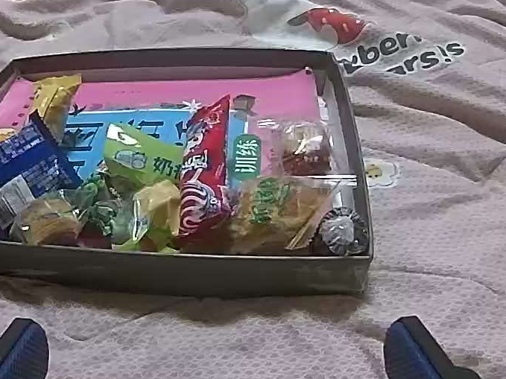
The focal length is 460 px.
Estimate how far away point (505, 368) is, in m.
0.16
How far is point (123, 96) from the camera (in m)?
0.39
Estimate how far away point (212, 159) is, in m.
0.26
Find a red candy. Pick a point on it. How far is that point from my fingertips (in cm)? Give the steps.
Where the fingertips would meet: pixel (223, 321), depth ≈ 12.9 cm
Red candy: pixel (206, 156), depth ≈ 26.0 cm
Forward = object depth - fingertip depth = 26.0 - 12.9 = 13.1 cm
Right of the fingertips ≈ -0.9 cm
Down from the fingertips ≈ -5.9 cm
Straight-line distance = √(forward² + right² + down²) = √(13.1² + (-0.9)² + (-5.9)²) = 14.4 cm
